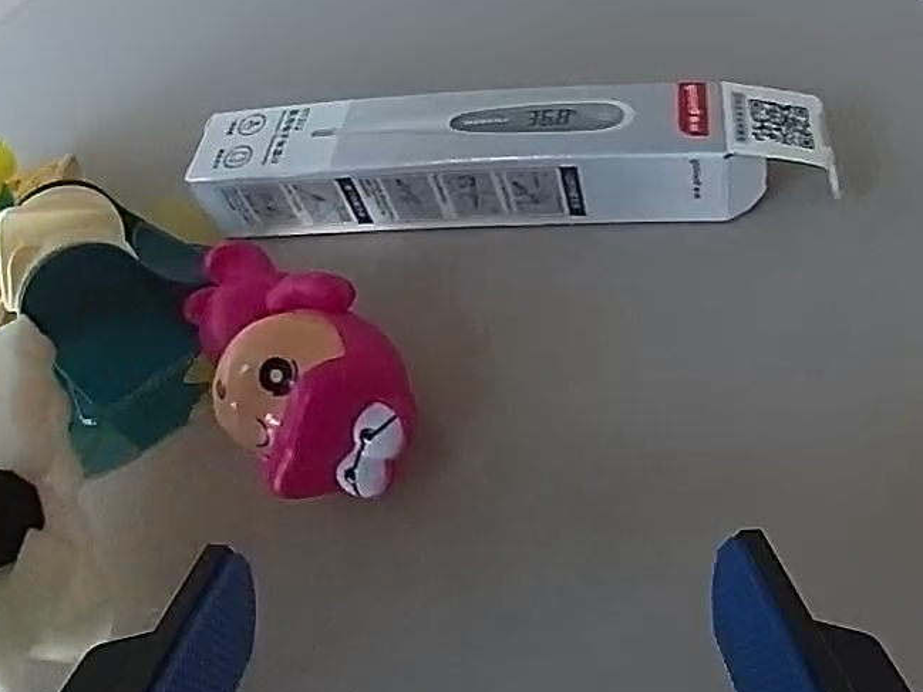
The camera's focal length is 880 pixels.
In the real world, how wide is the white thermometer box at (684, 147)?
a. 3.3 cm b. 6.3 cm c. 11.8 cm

a.

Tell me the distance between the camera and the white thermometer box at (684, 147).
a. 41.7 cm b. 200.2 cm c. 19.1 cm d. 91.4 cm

c.

